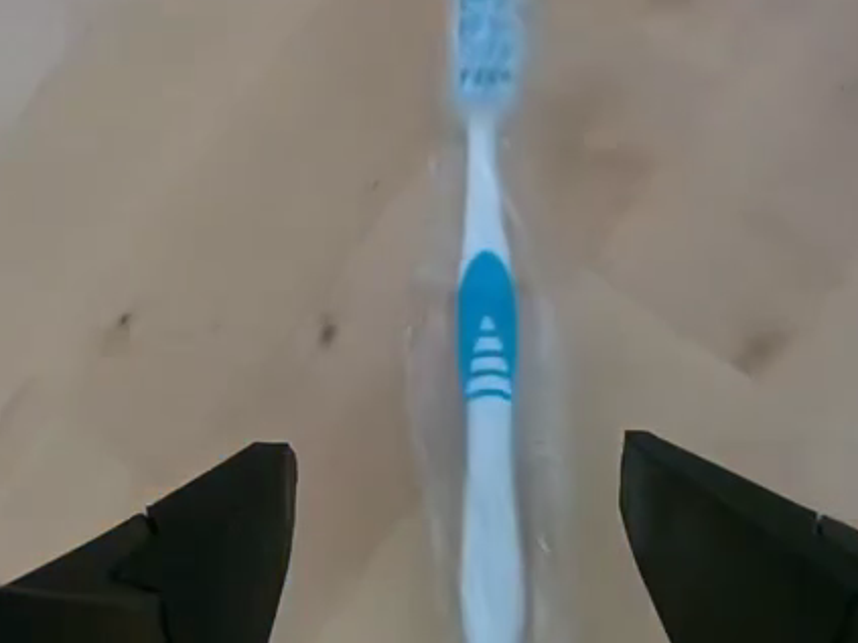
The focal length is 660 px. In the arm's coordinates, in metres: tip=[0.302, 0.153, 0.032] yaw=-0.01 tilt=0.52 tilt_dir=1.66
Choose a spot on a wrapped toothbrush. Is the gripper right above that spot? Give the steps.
Wrapped toothbrush: pixel (481, 374)
Going straight down, the gripper lands at: (451, 452)
Gap right in the picture: about 0.007 m
Gap up in the picture: about 0.016 m
Picture right, in the arm's axes = (cos(yaw), sin(yaw)) = (cos(-0.01), sin(-0.01)) = (1.000, -0.010)
Picture up, in the arm's axes = (-sin(yaw), cos(yaw)) = (0.010, 1.000)
Move = gap right * picture right + gap up * picture up = 0.007 * (1.000, -0.010) + 0.016 * (0.010, 1.000) = (0.007, 0.016) m
New position = tip + move = (0.302, 0.153) + (0.007, 0.016) = (0.309, 0.169) m
Length of the move = sqrt(0.007^2 + 0.016^2) = 0.017 m
Lined up (within 0.02 m)? 0.017 < 0.02, so yes
